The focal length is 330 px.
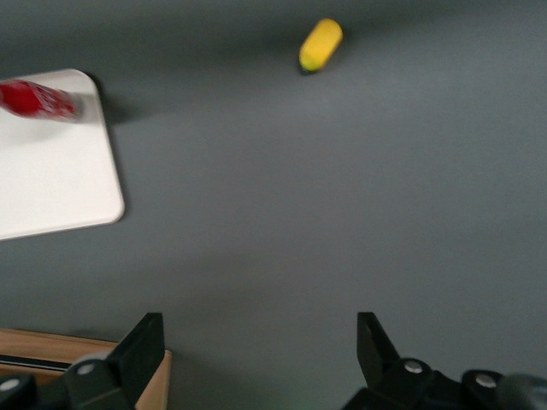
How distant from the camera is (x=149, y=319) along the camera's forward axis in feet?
0.428

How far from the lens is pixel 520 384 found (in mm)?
89

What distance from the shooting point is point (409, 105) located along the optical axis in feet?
1.855

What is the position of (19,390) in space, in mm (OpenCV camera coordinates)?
(-70, 51, 89)

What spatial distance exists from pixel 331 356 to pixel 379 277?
0.187m

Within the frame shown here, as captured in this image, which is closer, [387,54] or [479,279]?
[387,54]

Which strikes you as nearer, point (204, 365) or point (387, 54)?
point (387, 54)

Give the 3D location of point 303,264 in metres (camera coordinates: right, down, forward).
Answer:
(0.049, 0.110, 0.616)

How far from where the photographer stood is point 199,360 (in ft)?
2.116

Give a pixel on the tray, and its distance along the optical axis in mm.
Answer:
(51, 179), 584 mm

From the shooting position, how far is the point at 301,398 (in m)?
0.661

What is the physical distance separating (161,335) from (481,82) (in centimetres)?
63.6

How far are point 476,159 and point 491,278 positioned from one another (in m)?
0.232

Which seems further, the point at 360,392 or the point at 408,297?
the point at 408,297

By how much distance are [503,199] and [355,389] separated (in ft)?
1.519

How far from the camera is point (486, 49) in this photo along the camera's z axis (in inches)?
21.66

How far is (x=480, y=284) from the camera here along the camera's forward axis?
2.041ft

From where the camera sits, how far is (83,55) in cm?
55.3
